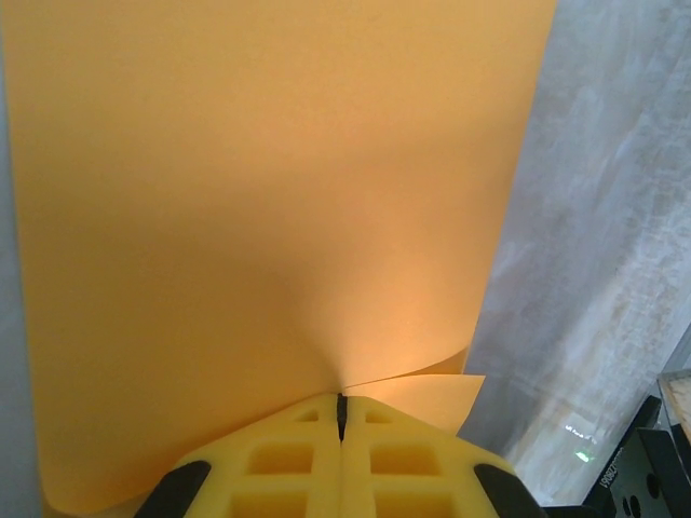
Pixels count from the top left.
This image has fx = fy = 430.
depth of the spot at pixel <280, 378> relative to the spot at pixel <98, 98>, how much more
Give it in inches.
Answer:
The gap is 1.2 inches.
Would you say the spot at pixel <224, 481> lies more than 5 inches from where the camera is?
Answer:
No
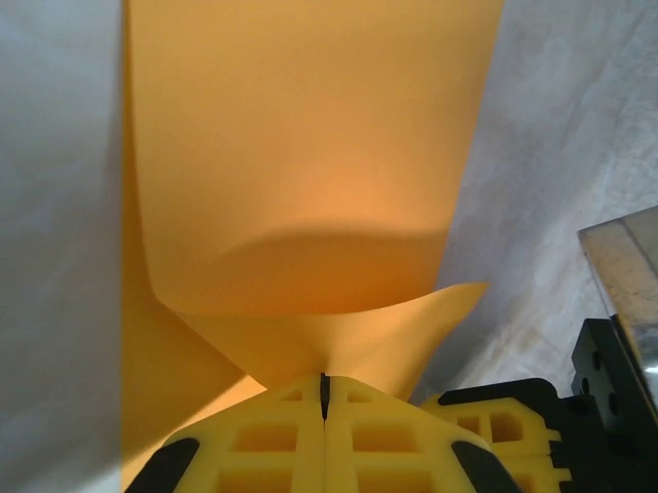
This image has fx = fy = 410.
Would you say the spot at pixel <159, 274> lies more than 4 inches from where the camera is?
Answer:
No
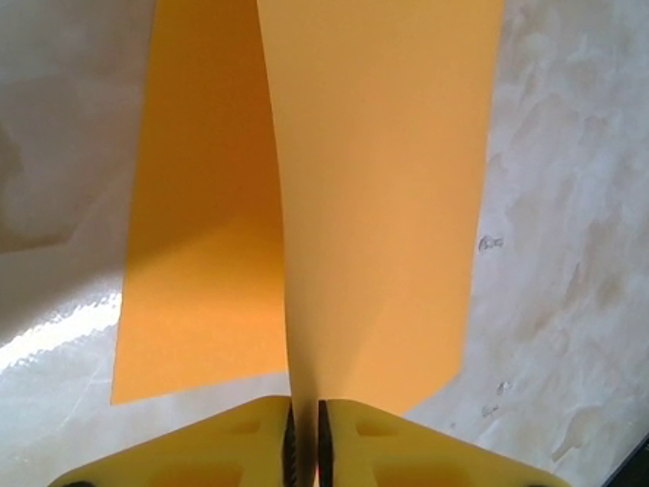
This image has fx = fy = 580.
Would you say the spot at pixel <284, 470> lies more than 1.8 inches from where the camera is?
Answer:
Yes
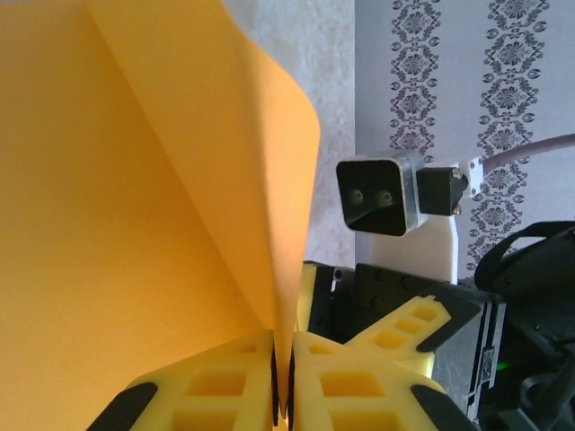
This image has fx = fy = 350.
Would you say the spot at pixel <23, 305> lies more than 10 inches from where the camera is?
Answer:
No
